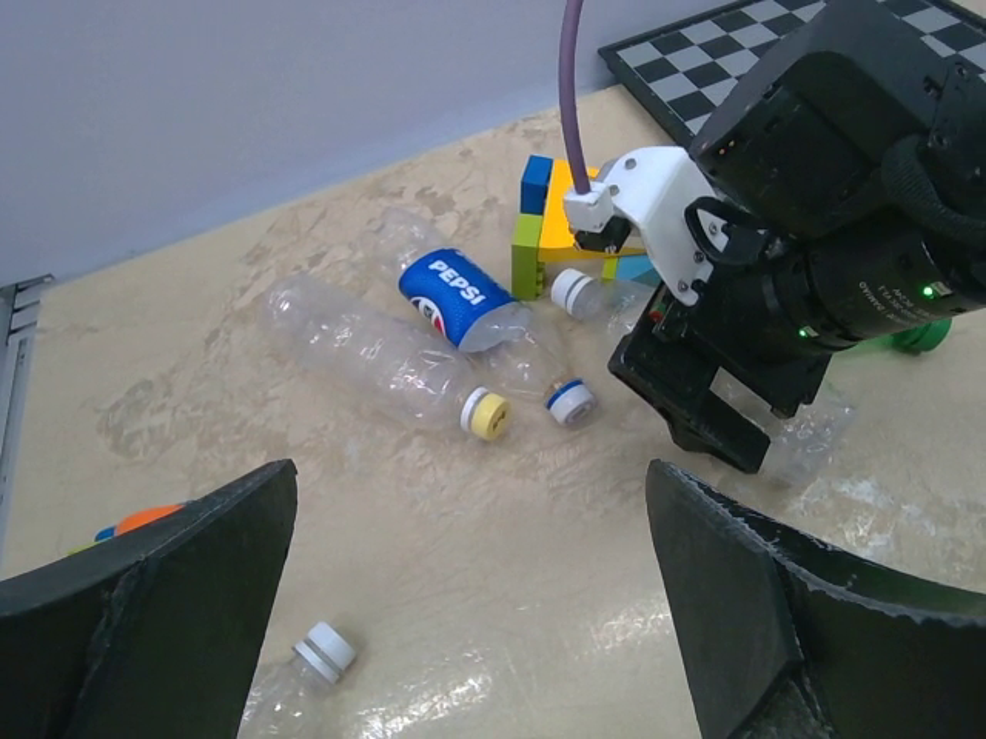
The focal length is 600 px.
Tell me how much farther the gripper must advance to line up with the white cap located at (x=324, y=647). In millimetres, please. No need to be exact. Leave out the unit.
30

Where's the white cap located at (x=324, y=647) relative to the claw, left or right?
left

How much further along its pointing direction must the tool tip go to reach the level of the yellow cap located at (x=487, y=411) in millimetres? No need to be exact. Leave out the unit.
158

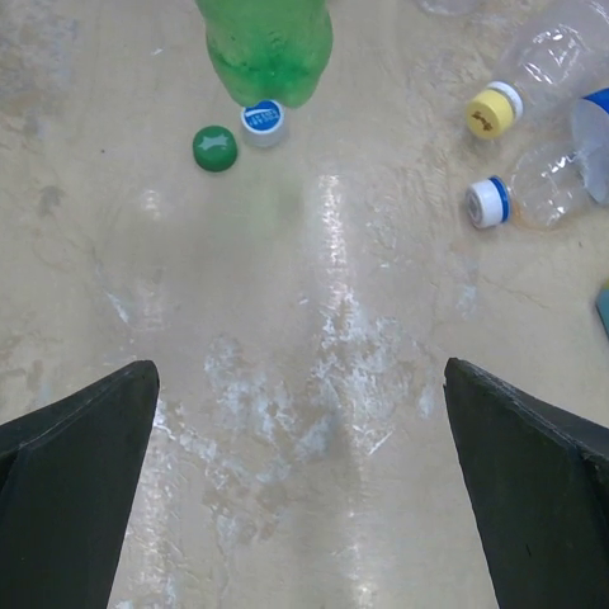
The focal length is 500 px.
Tell me how much farther the gripper must advance to line up with the green bottle. In millimetres, please. No need to be exact. Leave out the unit.
136

Where's the yellow cap located at (x=490, y=113) relative to the claw, left or right?
right

How much further along its pointing direction must the tool tip go to reach the level of the yellow cap located at (x=490, y=113) in millimetres? No need to be exact. Leave out the unit.
214

